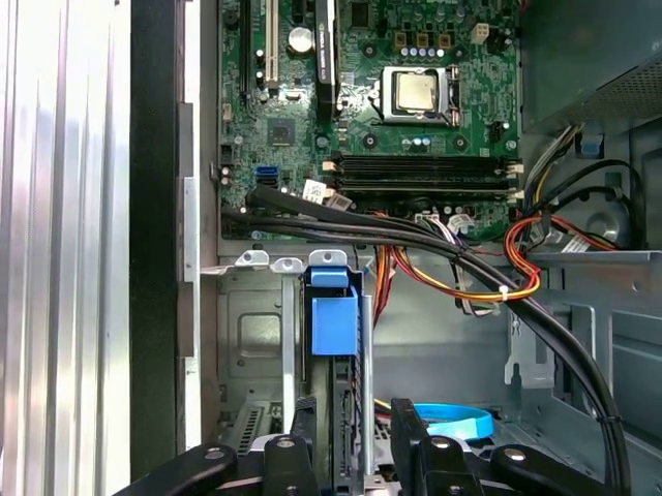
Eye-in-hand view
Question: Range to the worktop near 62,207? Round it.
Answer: Around 0.33 m.

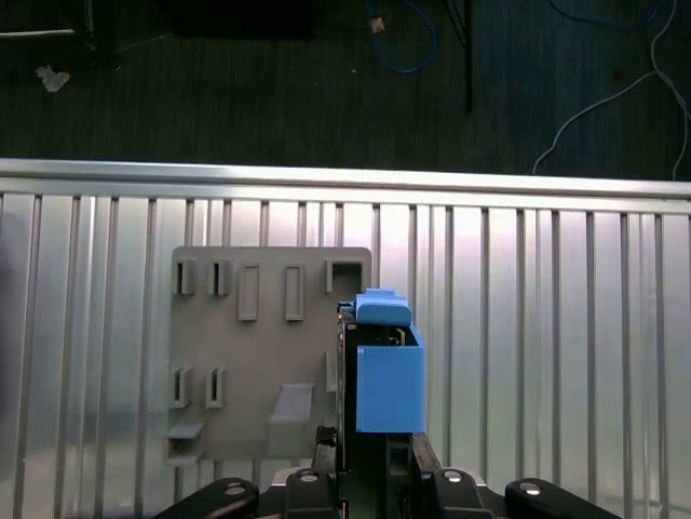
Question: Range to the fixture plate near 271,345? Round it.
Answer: Around 0.44 m.

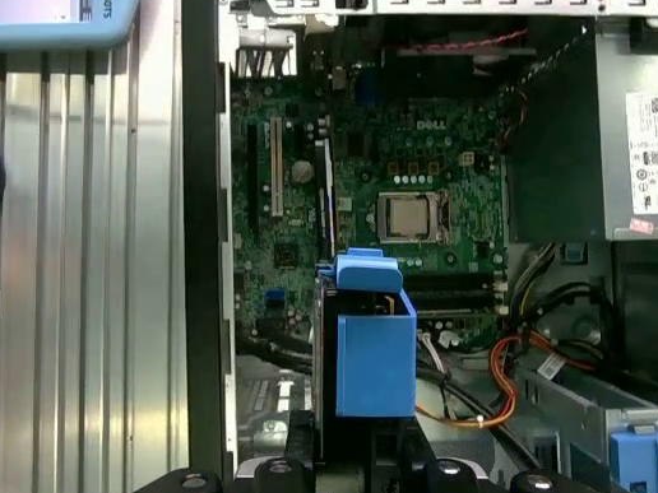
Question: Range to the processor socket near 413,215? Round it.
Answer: Around 0.44 m.

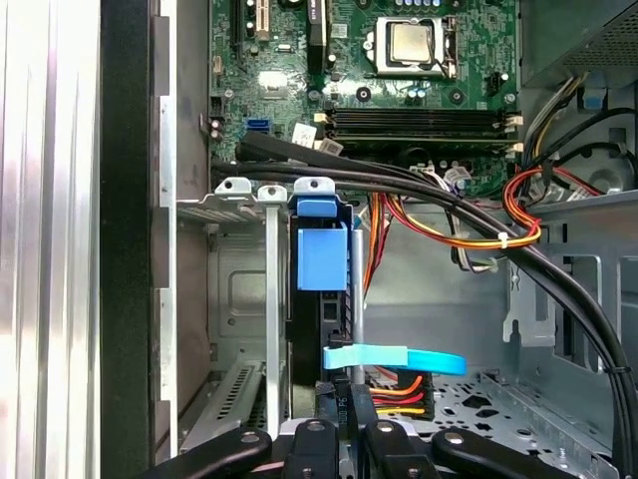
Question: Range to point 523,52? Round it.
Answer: Around 0.32 m.

